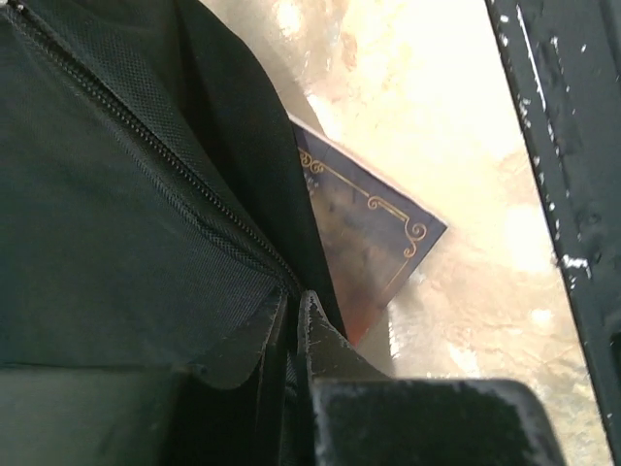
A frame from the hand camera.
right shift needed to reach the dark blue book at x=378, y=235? Yes.
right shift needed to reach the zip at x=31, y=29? No.
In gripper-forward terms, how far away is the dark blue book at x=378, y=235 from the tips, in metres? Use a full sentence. In the pointing direction, the distance still to close between the jaws and the dark blue book at x=378, y=235 is 0.044 metres.
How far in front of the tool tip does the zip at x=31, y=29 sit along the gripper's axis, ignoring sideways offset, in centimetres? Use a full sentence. The remaining forward travel before the fingers are even with the zip at x=31, y=29 is 5.3 centimetres.
